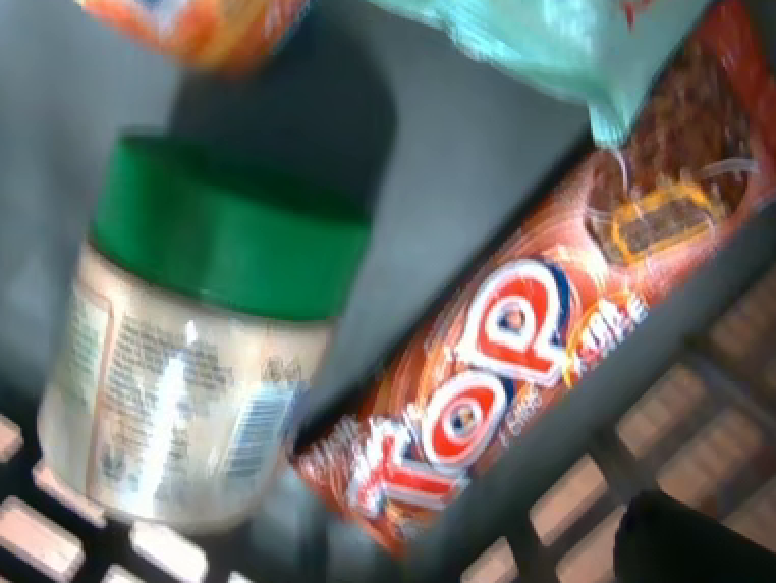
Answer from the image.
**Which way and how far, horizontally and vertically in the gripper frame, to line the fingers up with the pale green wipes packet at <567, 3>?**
Right: 6.3 centimetres, up: 6.5 centimetres

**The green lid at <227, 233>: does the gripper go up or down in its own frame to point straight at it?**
Up

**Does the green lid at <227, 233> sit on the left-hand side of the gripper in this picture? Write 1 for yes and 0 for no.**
1

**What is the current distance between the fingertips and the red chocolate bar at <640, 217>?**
12.9 centimetres

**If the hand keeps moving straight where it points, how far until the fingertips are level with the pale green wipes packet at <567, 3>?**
9.6 centimetres

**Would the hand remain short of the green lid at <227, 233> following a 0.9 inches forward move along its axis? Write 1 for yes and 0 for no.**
1

